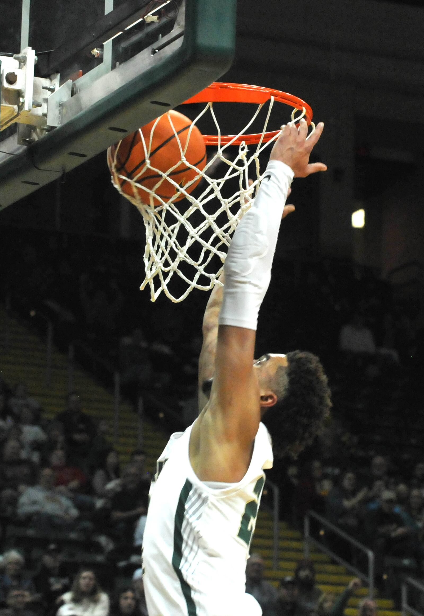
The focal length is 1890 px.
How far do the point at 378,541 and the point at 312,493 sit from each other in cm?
135

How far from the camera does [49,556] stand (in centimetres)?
1385

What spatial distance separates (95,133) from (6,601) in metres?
8.50

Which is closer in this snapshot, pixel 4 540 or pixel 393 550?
pixel 4 540

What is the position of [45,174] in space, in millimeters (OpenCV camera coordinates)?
(-453, -363, 5155)

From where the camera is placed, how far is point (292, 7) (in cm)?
2378

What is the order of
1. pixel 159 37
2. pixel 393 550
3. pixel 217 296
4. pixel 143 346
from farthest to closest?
pixel 143 346 → pixel 393 550 → pixel 217 296 → pixel 159 37

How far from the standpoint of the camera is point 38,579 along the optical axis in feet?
44.5

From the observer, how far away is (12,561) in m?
13.2

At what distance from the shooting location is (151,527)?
4698 millimetres

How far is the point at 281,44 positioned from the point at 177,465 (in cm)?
1995

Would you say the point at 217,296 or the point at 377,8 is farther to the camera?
the point at 377,8

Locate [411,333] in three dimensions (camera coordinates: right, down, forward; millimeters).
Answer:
(2749, 353, 26094)

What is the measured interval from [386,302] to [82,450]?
34.1 ft

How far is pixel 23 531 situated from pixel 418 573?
4.21 m

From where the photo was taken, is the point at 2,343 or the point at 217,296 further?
the point at 2,343

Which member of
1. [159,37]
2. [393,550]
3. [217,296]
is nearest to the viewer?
[159,37]

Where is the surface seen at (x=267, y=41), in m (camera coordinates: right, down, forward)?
(0.70, -3.39, 24.08)

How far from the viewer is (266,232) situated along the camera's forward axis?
177 inches

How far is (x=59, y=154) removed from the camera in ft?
16.1

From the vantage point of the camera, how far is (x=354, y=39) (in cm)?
2448

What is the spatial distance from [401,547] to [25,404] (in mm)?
3820

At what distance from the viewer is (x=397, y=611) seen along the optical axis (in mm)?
16827
